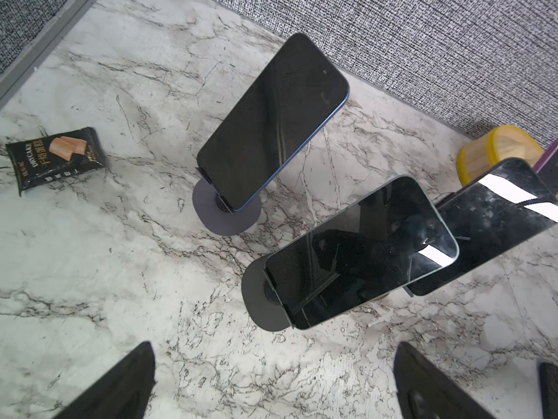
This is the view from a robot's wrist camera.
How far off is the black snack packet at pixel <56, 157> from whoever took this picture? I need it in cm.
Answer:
~23.4 centimetres
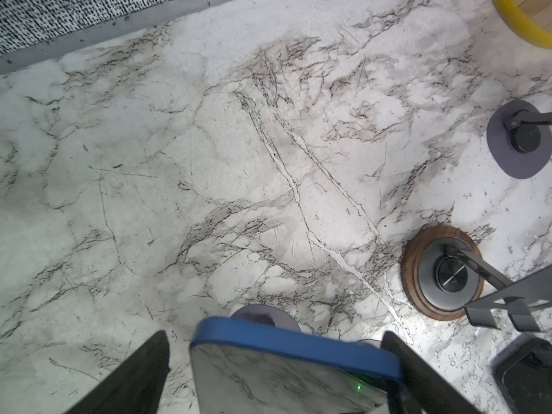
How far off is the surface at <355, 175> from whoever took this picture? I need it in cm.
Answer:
~24.2 centimetres
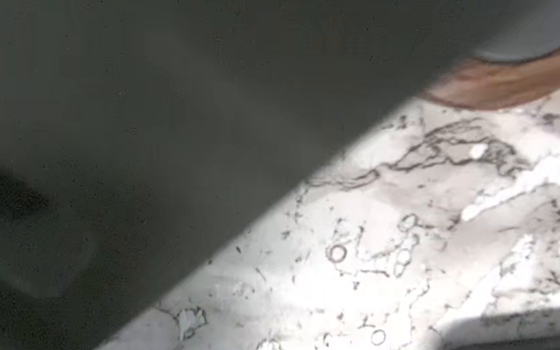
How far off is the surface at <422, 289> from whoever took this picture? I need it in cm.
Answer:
~14.3 centimetres
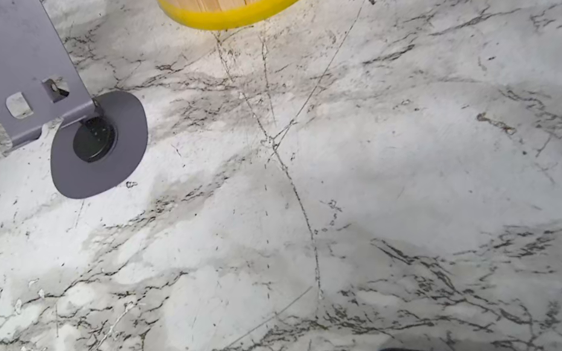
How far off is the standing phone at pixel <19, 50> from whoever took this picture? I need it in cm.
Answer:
~21.2 centimetres
